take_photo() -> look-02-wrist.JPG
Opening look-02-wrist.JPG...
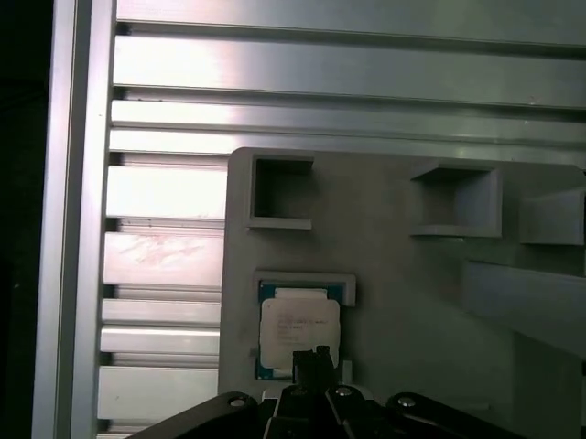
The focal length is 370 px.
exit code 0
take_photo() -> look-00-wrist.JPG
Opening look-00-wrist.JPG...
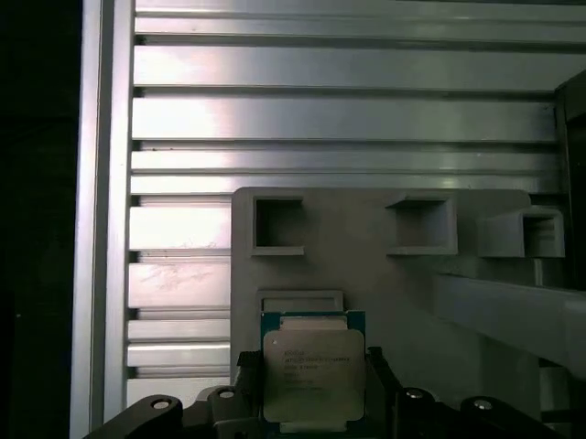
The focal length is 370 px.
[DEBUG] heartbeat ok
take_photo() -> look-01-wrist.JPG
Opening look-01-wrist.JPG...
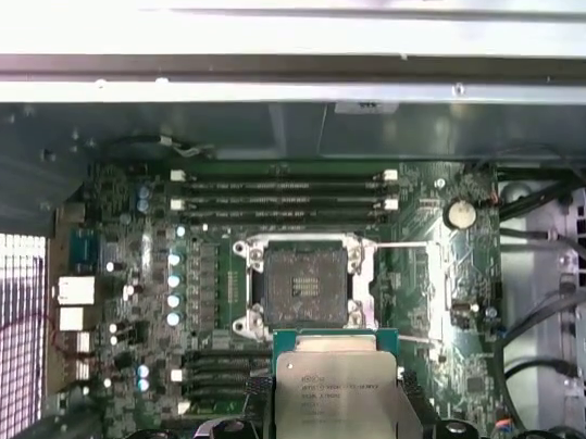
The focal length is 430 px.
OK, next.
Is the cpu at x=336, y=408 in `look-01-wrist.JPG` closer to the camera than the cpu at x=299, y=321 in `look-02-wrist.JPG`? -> Yep
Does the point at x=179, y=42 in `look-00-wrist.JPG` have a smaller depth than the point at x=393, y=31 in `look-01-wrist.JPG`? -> Yep
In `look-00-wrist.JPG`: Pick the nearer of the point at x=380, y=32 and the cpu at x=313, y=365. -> The cpu at x=313, y=365
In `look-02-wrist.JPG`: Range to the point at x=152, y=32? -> 22.1 centimetres
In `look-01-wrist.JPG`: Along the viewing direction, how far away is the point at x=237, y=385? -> 30.0 centimetres
